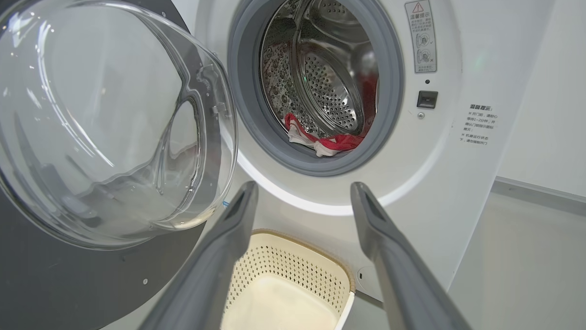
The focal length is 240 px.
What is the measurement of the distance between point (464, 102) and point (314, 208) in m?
0.305

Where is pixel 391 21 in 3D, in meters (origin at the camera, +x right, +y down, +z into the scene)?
(0.116, -0.169, 0.287)

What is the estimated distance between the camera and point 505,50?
0.228 meters

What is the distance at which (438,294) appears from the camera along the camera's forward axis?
59 millimetres

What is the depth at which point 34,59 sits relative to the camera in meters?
0.178

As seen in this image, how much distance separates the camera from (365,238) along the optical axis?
89 millimetres

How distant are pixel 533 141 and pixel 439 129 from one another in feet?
2.129

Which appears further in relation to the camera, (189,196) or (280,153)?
(280,153)

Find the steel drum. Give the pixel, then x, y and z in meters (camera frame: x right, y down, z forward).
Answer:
(324, 85), at (0.098, -0.251, 0.761)

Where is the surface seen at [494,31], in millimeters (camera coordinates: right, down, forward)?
(194, -129, 226)

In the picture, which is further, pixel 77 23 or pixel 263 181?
pixel 263 181

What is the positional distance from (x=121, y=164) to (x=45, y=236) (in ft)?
0.285

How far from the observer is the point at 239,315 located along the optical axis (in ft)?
1.662

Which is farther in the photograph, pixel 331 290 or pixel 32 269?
pixel 331 290

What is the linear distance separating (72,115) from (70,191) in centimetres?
6.5

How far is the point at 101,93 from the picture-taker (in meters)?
0.217

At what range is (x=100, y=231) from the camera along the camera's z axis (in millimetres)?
230

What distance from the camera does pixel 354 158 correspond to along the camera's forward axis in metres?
0.388
